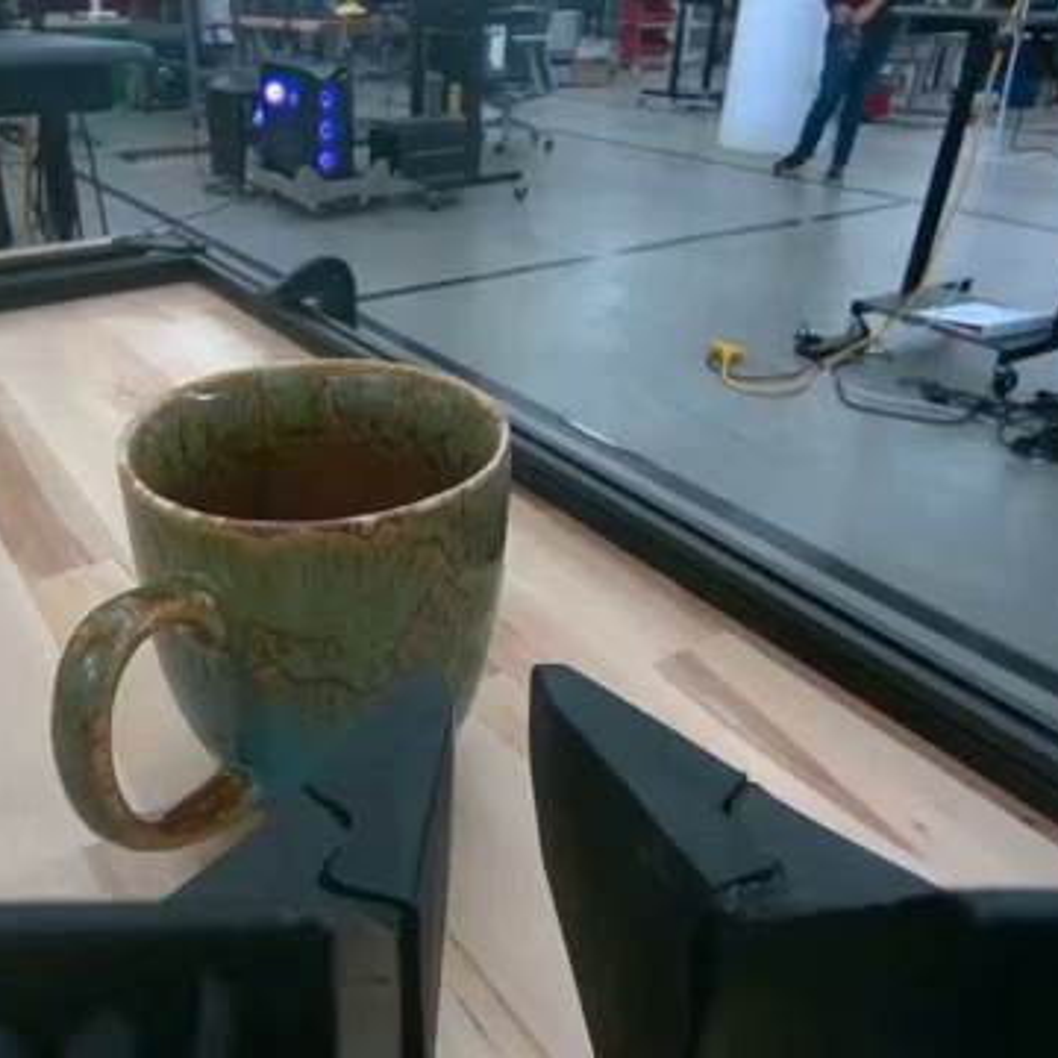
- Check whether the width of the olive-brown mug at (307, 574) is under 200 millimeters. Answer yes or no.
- yes
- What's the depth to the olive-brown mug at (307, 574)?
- It's 21.2 centimeters away.
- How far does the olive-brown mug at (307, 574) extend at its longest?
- I'd guess 13.6 centimeters.
